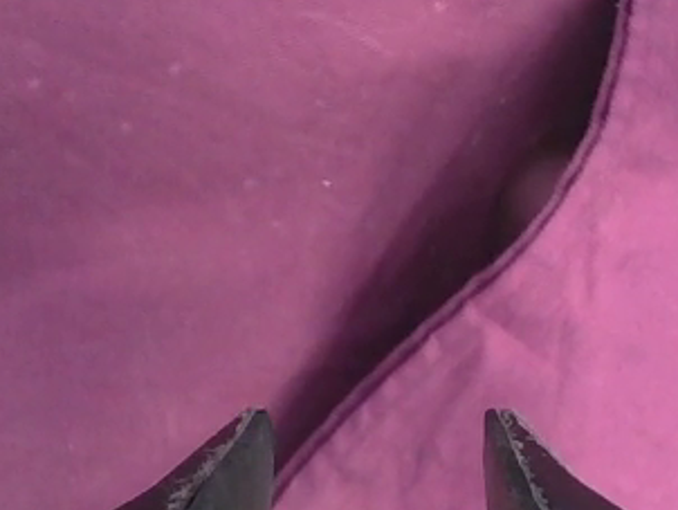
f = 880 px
So is the point at (670, 21) further from the camera than 12 inches, would you say? Reply YES or NO. NO
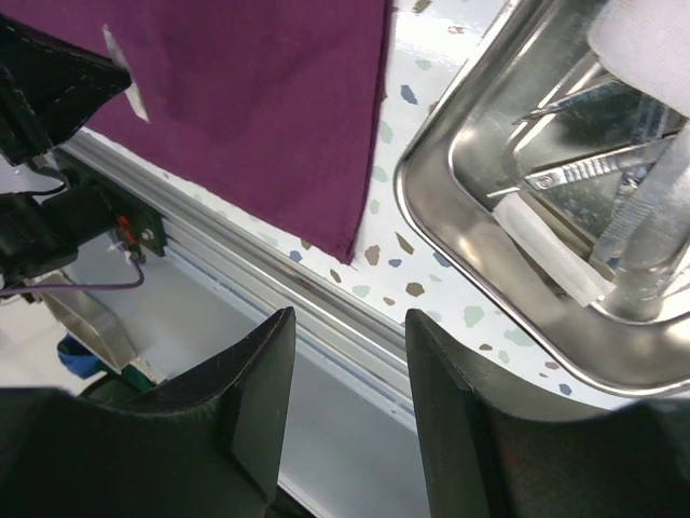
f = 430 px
So is the point at (38, 137) further from the camera than 5 inches, would you say? Reply YES or NO. YES
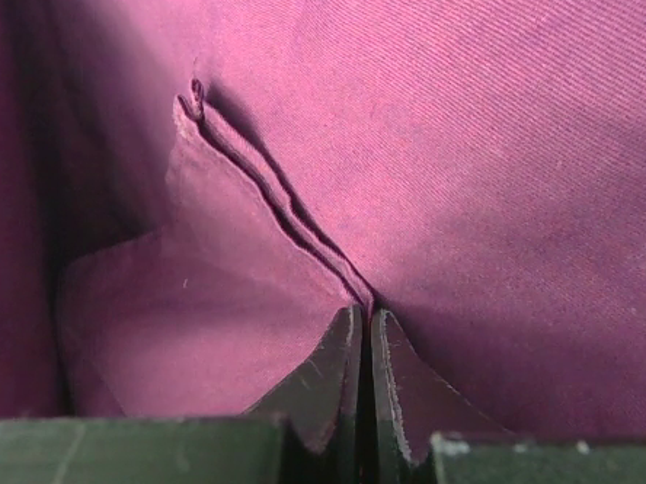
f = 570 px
So is the point at (211, 377) further from the camera than 4.4 inches, would you say? Reply YES or NO. YES
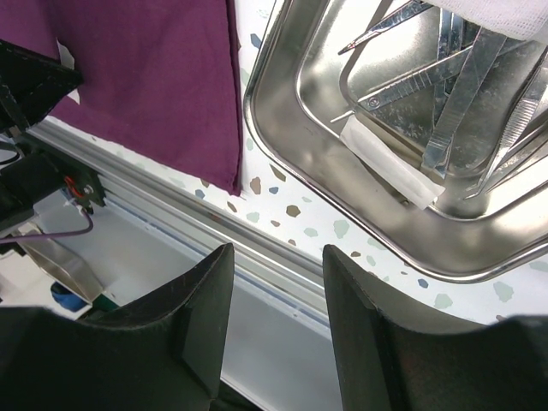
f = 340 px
So is the point at (273, 80) further from the camera than 3 inches, would you say? Reply YES or NO. YES
